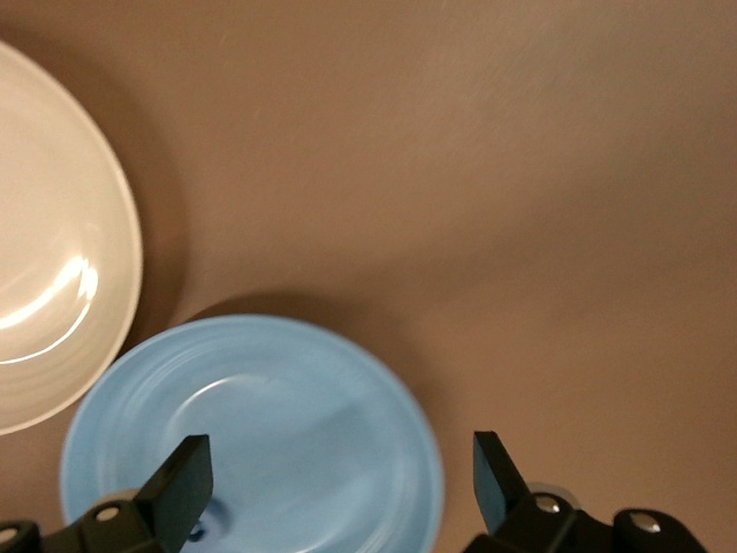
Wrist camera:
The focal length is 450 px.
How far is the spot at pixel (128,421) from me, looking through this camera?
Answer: 24.2 centimetres
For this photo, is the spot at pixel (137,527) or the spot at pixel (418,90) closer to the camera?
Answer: the spot at pixel (137,527)
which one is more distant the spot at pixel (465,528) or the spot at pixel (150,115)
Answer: the spot at pixel (465,528)
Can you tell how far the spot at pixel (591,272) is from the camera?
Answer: 24.2 centimetres
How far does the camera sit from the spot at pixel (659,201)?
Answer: 23.6 centimetres
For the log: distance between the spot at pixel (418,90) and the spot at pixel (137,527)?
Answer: 20.9 centimetres
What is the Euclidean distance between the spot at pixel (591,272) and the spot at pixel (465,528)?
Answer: 16.9 centimetres
